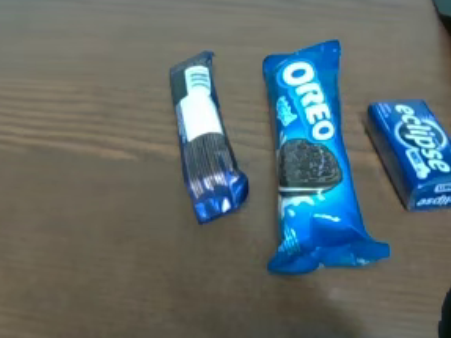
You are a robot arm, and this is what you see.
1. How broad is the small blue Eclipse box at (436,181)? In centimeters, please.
approx. 4.0cm
